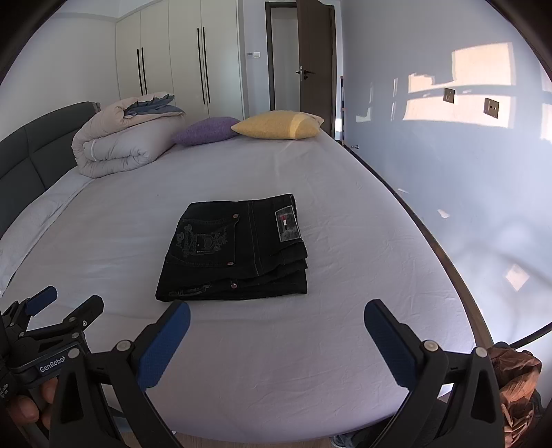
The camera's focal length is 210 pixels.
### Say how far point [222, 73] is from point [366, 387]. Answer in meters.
2.88

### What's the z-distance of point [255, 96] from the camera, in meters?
2.56

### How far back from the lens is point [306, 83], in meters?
2.07

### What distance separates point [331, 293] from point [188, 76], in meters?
2.82

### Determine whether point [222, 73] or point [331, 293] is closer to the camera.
point [331, 293]

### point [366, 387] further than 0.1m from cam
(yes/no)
yes

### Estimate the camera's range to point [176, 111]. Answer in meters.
1.16

